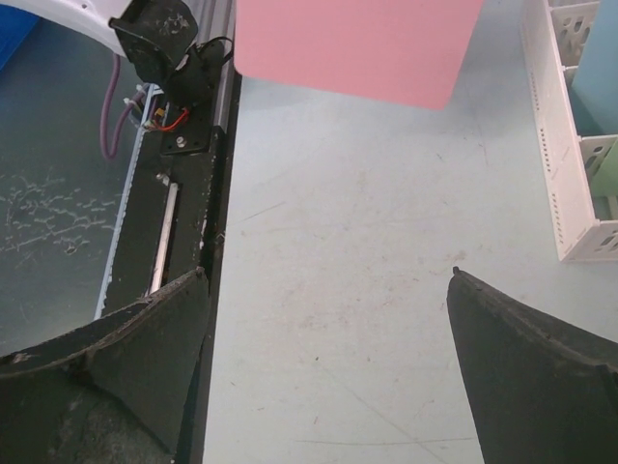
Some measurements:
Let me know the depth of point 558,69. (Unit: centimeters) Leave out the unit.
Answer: 37.9
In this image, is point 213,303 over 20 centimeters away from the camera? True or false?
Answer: True.
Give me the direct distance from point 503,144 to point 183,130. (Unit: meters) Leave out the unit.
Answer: 0.412
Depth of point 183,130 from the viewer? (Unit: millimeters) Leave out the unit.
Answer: 581
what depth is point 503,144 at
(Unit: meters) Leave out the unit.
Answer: 0.461
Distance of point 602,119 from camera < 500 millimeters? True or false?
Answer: True.
